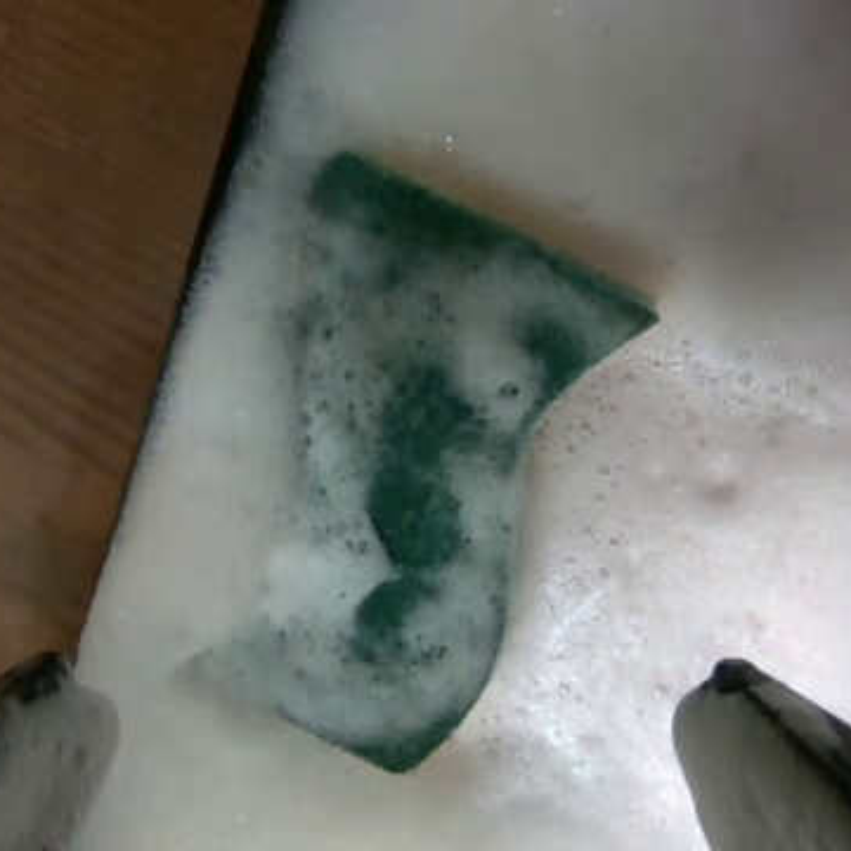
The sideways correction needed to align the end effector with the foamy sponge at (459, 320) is 1.5 cm to the right.
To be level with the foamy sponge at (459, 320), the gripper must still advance 8.1 cm.
